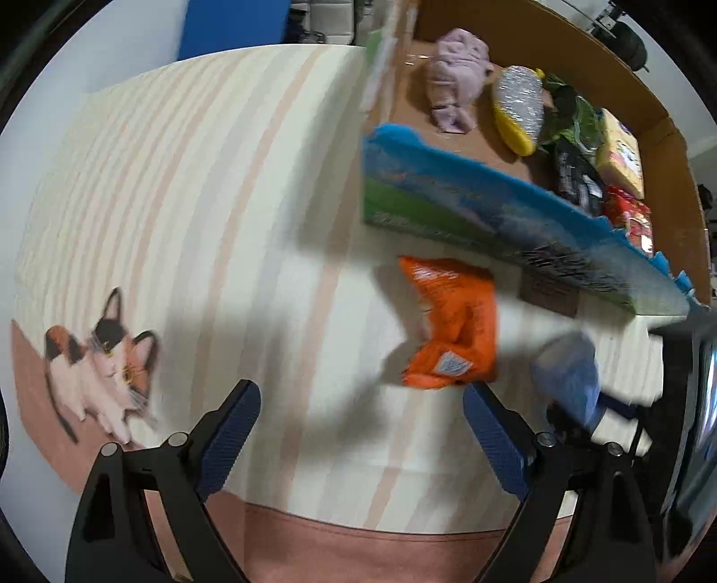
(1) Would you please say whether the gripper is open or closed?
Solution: It is open.
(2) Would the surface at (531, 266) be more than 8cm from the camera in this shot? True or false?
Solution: true
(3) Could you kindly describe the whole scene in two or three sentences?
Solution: A striped cloth with a picture of a calico cat covers the surface, and a shiny orange packet lies on it. Above the packet is an open cardboard box with a blue and green printed side, holding several small wrapped items. Two dark fingers with blue pads reach in from the bottom of the view.
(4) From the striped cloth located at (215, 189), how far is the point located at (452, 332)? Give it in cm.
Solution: 20.8
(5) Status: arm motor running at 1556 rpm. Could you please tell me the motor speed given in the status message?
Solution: 1556 rpm
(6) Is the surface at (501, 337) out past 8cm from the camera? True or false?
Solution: true
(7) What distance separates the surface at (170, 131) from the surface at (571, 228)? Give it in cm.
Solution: 34.2
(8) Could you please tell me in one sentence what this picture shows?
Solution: A robot gripper is above a striped cloth with an orange packet on it, next to an open cardboard box holding several small items.
